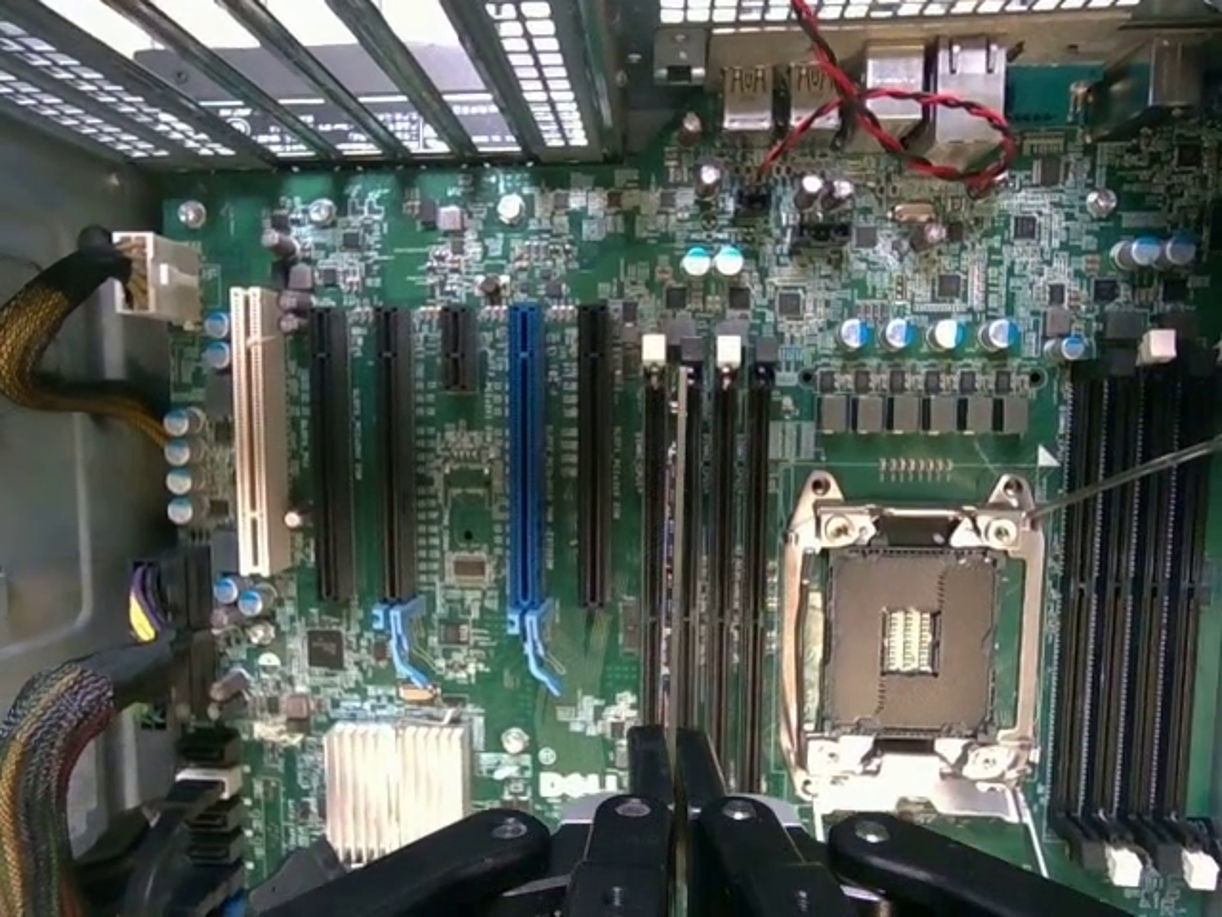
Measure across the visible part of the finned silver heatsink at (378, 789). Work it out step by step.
Real size ≈ 4.5 cm
Opposite edges: (326, 791), (469, 788)
Apparent size = √((469 - 326)² + (791 - 788)²) = 143 px
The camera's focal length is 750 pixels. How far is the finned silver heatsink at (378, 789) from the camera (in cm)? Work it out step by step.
Distance = focal length · real size / apparent size = 750 · 4.5 / 143 = 23.6 cm
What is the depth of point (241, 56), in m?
0.159
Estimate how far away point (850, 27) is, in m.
0.182
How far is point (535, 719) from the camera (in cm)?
24.0
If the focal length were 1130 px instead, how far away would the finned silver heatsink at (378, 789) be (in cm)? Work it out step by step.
Distance = focal length · real size / apparent size = 1130 · 4.5 / 143 = 35.6 cm
